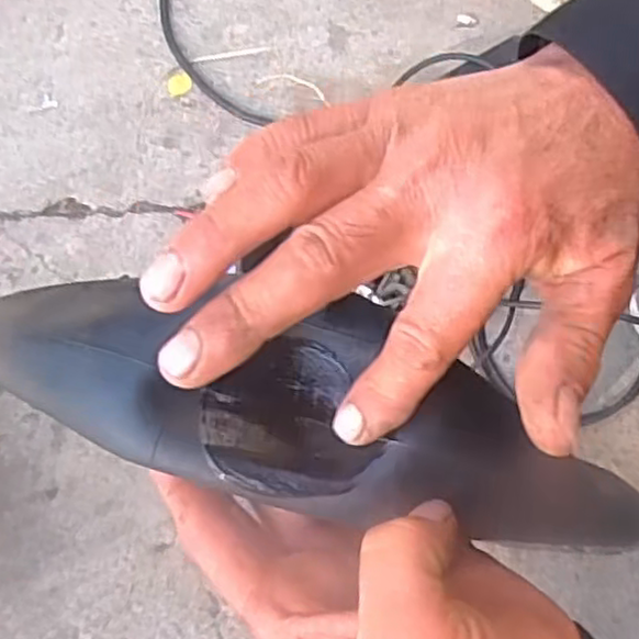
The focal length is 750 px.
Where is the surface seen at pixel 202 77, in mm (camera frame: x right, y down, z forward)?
(-114, -244, 761)

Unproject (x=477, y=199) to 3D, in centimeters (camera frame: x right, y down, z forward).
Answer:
(4.3, -3.3, 19.7)

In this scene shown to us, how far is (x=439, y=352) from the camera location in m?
0.212

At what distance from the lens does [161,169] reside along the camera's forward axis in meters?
0.737

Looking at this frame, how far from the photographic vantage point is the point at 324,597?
0.230 metres

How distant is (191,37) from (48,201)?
216mm

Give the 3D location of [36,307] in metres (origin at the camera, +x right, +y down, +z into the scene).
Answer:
(-0.098, -0.005, 0.279)

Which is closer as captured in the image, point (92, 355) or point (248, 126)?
point (92, 355)

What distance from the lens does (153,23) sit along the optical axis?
30.55 inches

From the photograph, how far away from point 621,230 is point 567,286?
23 millimetres

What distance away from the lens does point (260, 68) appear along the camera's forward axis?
0.754 meters

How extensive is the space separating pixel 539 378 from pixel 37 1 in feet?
2.538

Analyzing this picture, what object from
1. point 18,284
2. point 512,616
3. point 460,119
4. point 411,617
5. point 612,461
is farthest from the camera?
point 18,284

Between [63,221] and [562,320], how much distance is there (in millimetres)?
616

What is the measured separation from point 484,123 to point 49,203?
61.1cm

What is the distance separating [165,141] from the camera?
0.745 m

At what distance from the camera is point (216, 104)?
2.462ft

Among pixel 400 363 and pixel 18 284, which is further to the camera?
pixel 18 284

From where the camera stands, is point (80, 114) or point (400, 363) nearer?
point (400, 363)

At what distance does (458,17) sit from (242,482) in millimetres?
659

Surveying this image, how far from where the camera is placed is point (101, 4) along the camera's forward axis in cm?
79.0

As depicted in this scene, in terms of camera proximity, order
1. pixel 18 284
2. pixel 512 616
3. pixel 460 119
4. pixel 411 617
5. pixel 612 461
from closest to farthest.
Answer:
1. pixel 411 617
2. pixel 460 119
3. pixel 512 616
4. pixel 612 461
5. pixel 18 284

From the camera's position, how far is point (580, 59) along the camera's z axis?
0.228 m
